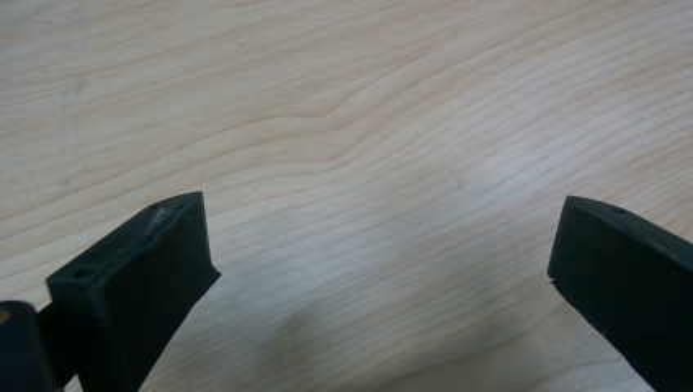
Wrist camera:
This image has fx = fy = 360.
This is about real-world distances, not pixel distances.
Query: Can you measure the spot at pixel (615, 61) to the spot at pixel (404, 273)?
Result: roughly 0.134 meters
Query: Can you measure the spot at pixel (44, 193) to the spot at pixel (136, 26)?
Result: roughly 0.119 meters
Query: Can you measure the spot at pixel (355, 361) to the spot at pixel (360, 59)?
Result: roughly 0.136 meters
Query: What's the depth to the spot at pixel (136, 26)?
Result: roughly 0.217 meters
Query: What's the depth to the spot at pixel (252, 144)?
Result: roughly 0.157 meters
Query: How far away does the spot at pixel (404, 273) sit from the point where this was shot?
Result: roughly 0.120 meters
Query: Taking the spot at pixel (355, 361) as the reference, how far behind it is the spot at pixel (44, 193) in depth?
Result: roughly 0.050 meters
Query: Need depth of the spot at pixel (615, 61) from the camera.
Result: roughly 0.153 meters
